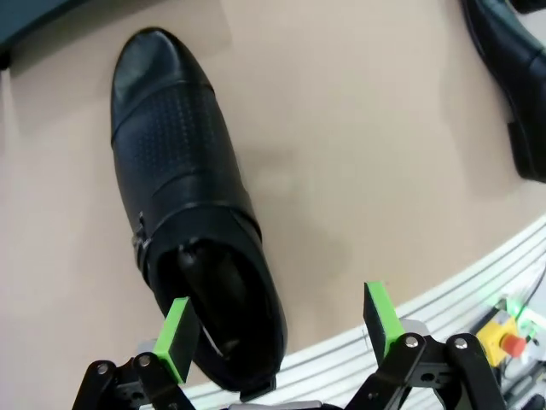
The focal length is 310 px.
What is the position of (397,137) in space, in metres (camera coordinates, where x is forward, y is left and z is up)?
(0.262, -0.112, 0.067)

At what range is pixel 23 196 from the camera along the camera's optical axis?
220 mm

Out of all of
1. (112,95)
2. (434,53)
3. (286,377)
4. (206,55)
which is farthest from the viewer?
(286,377)

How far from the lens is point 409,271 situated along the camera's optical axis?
27.8 cm

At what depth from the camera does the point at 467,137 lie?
274 mm

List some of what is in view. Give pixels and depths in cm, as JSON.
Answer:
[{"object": "aluminium rail", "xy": [477, 273], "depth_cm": 44.8}]

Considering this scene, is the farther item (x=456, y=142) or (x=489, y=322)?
(x=489, y=322)

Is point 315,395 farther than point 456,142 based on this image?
Yes

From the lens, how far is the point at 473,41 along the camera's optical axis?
10.41 inches

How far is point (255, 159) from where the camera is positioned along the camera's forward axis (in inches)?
9.73

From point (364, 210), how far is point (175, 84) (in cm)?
18.5

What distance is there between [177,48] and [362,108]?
162 mm

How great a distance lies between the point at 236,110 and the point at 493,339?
0.537m

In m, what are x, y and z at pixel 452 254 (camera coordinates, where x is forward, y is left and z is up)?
(0.284, -0.186, -0.047)

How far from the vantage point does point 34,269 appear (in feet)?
0.747

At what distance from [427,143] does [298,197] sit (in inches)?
5.47

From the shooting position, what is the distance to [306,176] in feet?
0.835

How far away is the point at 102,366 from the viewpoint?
0.297 feet
